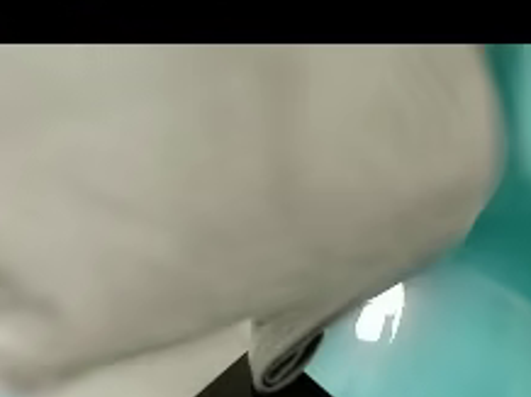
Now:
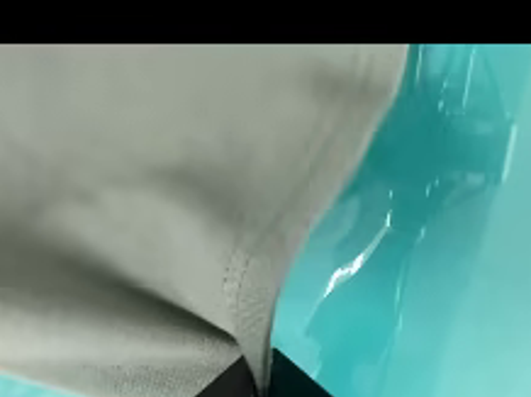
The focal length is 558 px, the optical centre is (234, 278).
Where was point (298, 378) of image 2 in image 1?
on the gripper
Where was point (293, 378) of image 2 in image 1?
on the gripper
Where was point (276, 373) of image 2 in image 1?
on the gripper
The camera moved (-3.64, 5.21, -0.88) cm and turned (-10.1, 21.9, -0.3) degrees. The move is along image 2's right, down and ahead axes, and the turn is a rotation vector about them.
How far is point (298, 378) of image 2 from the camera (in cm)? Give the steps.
Same point in image 1: it moves with the camera, so can't triangulate
Depth ≈ 14.3 cm
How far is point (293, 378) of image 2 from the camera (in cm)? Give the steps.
Same point in image 1: it moves with the camera, so can't triangulate
Depth ≈ 14.3 cm
